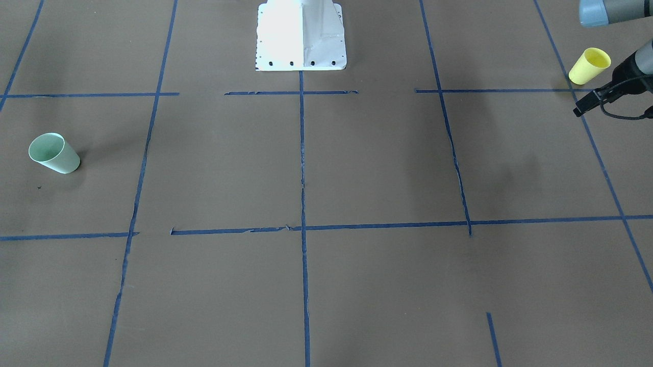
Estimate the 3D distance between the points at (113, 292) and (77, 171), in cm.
32.6
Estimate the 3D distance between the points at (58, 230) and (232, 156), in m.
0.43
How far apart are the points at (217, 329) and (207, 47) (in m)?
0.80
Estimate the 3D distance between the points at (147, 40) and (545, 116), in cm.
118.3
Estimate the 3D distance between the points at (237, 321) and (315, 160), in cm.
42.1
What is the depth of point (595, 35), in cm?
114.3
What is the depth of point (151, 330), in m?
0.73
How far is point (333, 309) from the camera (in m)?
0.76
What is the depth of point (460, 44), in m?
1.10
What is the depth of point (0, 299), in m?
0.74
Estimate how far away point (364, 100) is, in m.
1.00
